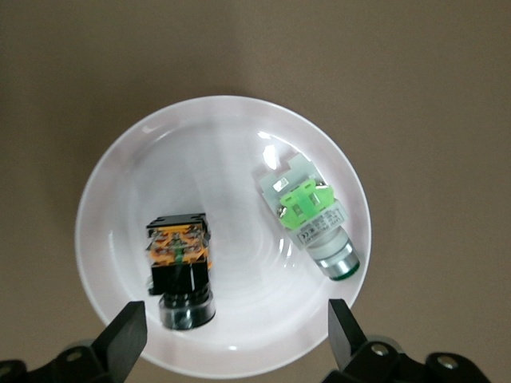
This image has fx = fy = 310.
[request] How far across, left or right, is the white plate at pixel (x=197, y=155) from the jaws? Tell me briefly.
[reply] That's 2.7cm to the left.
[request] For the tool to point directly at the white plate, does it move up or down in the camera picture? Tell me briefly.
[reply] Up.
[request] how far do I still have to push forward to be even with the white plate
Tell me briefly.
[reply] 4.4cm.
